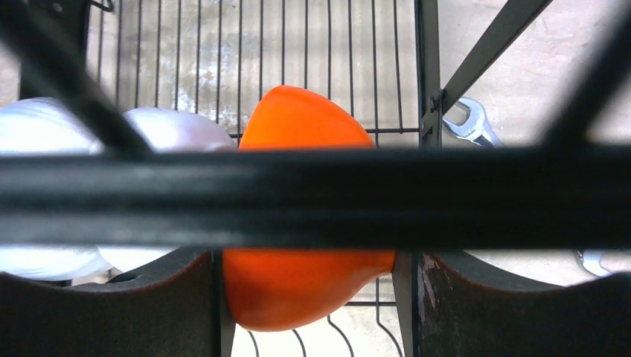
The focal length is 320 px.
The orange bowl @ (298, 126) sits 11.1 cm from the camera.
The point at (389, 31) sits 26.7 cm from the camera.
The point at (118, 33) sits 29.3 cm from the camera.
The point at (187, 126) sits 17.3 cm from the camera.
